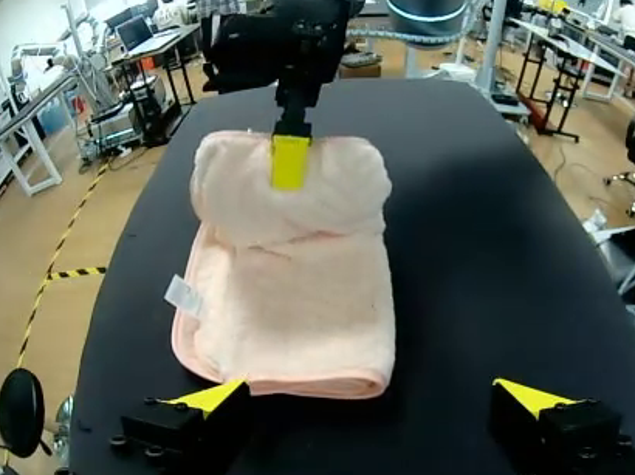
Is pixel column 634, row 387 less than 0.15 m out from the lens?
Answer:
No
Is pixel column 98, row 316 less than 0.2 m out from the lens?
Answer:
No
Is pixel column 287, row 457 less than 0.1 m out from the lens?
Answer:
No
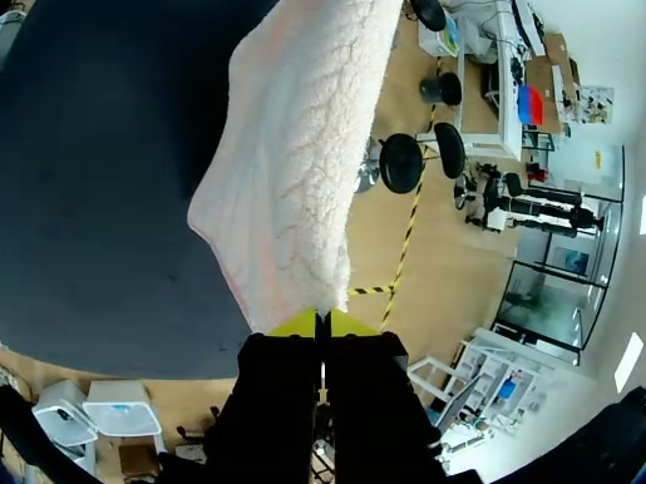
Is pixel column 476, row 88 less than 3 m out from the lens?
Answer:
Yes
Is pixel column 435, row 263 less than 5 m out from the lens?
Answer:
Yes
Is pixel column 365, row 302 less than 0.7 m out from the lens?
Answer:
No
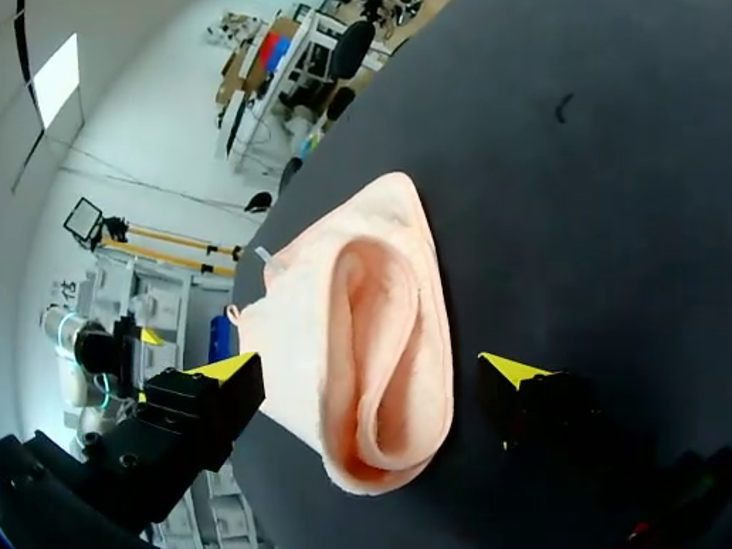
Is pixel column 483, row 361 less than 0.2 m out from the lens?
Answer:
Yes
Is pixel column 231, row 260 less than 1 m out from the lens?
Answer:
No
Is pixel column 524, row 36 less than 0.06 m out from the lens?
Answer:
No
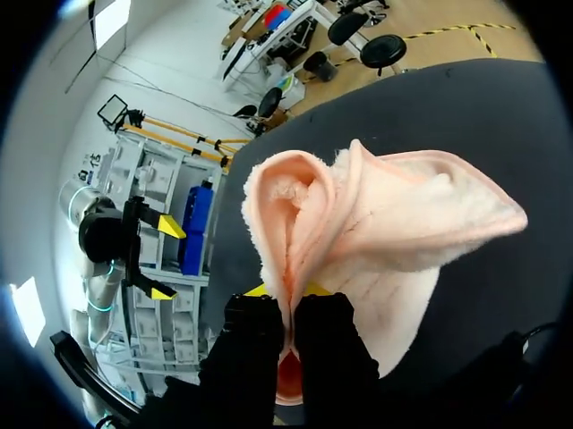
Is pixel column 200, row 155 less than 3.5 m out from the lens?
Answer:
Yes
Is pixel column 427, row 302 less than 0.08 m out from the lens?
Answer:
No
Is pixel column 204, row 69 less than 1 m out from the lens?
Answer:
No
